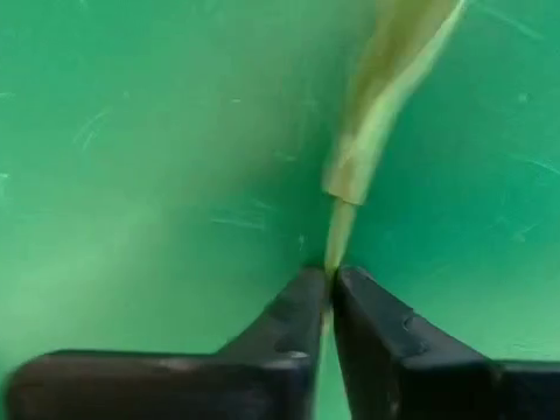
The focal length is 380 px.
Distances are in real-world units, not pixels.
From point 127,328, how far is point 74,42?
7.7 centimetres

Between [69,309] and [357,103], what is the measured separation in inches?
3.92

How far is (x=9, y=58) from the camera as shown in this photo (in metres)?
0.093

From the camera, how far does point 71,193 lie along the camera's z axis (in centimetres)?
10.0

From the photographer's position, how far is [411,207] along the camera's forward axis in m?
0.088

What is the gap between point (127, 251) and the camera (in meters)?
0.103

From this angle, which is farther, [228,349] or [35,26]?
[35,26]

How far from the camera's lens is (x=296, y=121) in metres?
0.086

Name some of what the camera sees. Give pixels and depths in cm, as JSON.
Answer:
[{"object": "stem", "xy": [340, 238], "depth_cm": 9.3}, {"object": "pale leaf", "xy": [393, 70], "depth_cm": 8.0}]

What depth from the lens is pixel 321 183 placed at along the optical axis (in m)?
0.090

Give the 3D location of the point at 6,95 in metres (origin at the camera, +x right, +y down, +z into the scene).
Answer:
(-0.069, -0.029, 0.096)

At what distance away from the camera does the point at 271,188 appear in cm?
9.2

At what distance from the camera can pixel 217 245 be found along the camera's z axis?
9.9 cm

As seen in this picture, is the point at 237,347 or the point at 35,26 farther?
the point at 35,26

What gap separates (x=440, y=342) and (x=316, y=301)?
1.03 inches

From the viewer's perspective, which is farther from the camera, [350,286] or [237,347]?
[350,286]

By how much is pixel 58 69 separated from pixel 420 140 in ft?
0.286

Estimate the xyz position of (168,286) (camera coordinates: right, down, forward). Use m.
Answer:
(-0.031, 0.021, 0.105)
